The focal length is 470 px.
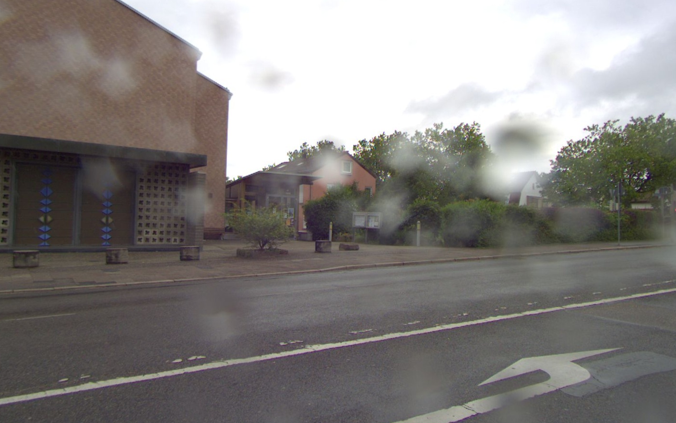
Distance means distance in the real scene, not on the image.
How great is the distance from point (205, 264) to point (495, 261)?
337 inches

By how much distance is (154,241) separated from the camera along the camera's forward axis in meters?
19.6

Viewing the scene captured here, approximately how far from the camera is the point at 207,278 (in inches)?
420

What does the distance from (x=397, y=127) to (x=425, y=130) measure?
37.7ft

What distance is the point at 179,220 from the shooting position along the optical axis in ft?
66.3

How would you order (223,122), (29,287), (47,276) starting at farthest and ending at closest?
(223,122)
(47,276)
(29,287)

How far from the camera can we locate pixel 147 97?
22.8 m

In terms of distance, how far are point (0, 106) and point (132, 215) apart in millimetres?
7378

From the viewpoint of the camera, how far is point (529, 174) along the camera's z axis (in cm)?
7395

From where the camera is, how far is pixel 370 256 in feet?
51.8

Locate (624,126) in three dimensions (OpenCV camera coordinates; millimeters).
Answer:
(29525, -8535, 51767)

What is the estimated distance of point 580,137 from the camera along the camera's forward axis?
56.3 meters

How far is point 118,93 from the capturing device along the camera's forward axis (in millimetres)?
21931

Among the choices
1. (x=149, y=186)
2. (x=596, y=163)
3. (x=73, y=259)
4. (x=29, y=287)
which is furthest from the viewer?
(x=596, y=163)

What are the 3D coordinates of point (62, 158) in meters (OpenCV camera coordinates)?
(-10.64, -1.96, 17.32)

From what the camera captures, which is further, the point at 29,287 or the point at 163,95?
the point at 163,95

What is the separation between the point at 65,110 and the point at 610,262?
71.9 feet

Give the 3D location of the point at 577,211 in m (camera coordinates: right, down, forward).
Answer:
(13.10, -0.04, 27.31)

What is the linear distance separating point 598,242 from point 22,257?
78.0 feet

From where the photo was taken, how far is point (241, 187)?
28.8m

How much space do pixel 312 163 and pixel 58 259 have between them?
1568 inches

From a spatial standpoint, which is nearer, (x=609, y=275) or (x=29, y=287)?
(x=29, y=287)
